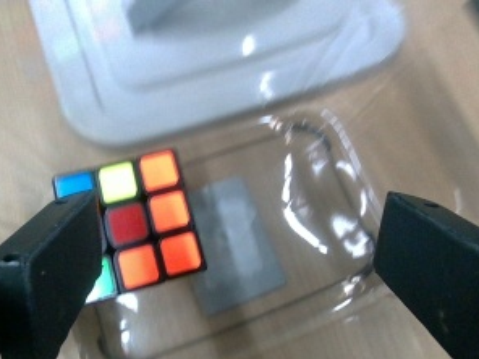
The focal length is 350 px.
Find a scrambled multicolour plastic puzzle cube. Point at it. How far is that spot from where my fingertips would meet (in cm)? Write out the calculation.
Where the fingertips would meet: at (231, 214), depth ≈ 11.2 cm
Scrambled multicolour plastic puzzle cube: at (152, 253), depth ≈ 17.0 cm
Forward = object depth − fingertip depth = 17.0 − 11.2 = 5.8 cm
Right of the fingertips ≈ -3.3 cm
Down from the fingertips ≈ 2.2 cm
Total distance = √(forward² + right² + down²) = √(5.8² + (-3.3)² + 2.2²) = 7.0 cm
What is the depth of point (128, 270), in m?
0.167
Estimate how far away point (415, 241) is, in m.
0.079
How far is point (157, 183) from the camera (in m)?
0.176
